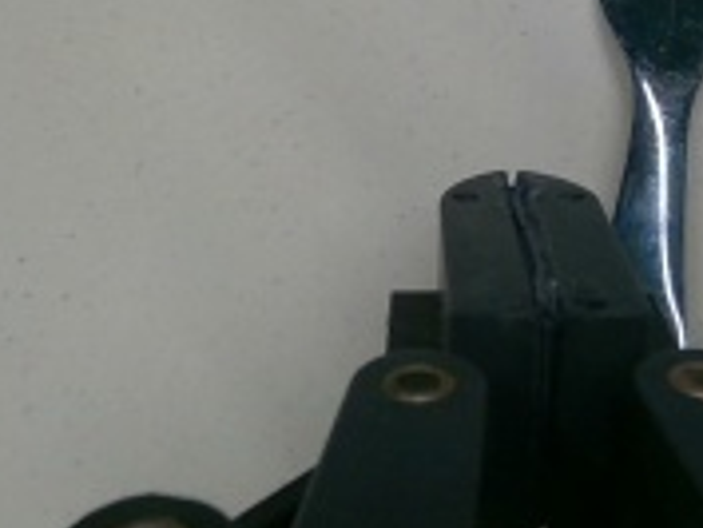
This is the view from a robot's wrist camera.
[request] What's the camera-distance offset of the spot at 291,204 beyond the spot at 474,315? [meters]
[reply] 0.047 metres
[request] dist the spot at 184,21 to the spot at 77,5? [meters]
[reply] 0.018 metres
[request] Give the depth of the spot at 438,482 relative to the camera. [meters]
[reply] 0.061 metres
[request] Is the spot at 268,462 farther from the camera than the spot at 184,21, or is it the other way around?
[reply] The spot at 184,21
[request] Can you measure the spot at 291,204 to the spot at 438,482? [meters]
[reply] 0.069 metres
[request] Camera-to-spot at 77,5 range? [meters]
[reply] 0.139 metres
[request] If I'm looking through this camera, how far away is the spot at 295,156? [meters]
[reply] 0.126 metres
